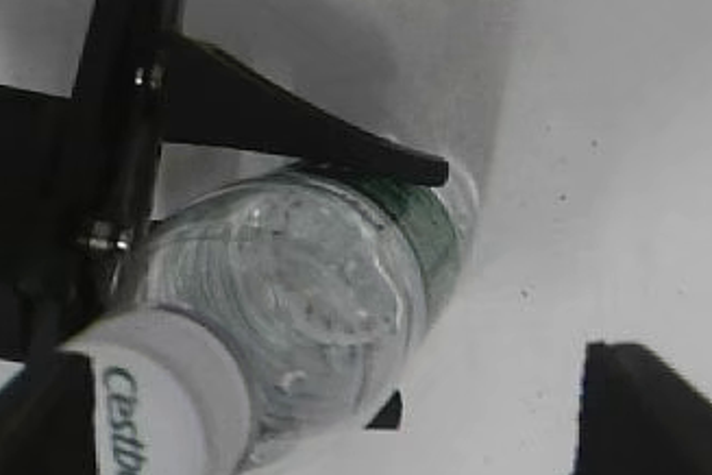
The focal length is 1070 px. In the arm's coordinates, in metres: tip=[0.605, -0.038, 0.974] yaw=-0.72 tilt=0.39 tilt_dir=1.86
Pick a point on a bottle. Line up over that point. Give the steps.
Bottle: pixel (279, 306)
Going straight down, the gripper lands at: (551, 153)
Error right in the image ~ -0.035 m
Error up in the image ~ -0.012 m
Image right, in the arm's axes = (cos(yaw), sin(yaw)) = (cos(-0.72), sin(-0.72)) = (0.752, -0.659)
Image up, in the arm's axes = (-sin(yaw), cos(yaw)) = (0.659, 0.752)
Move = error right * image right + error up * image up = -0.035 * (0.752, -0.659) + (-0.012) * (0.659, 0.752) = (-0.034, 0.014) m
Target = tip + move = (0.605, -0.038) + (-0.034, 0.014) = (0.571, -0.024) m
Length of the move = sqrt((-0.034)**2 + 0.014**2) = 0.037 m
Lined up to begin with (within 0.02 m)? 0.037 >= 0.02, so no
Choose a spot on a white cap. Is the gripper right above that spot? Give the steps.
White cap: pixel (173, 425)
Going straight down, the gripper lands at: (551, 153)
Error right in the image ~ -0.028 m
Error up in the image ~ -0.010 m
Image right, in the arm's axes = (cos(yaw), sin(yaw)) = (cos(-0.72), sin(-0.72)) = (0.752, -0.659)
Image up, in the arm's axes = (-sin(yaw), cos(yaw)) = (0.659, 0.752)
Move = error right * image right + error up * image up = -0.028 * (0.752, -0.659) + (-0.010) * (0.659, 0.752) = (-0.028, 0.011) m
Target = tip + move = (0.605, -0.038) + (-0.028, 0.011) = (0.577, -0.027) m
Length of the move = sqrt((-0.028)**2 + 0.011**2) = 0.030 m
Lined up (within 0.02 m)? 0.030 >= 0.02, so no
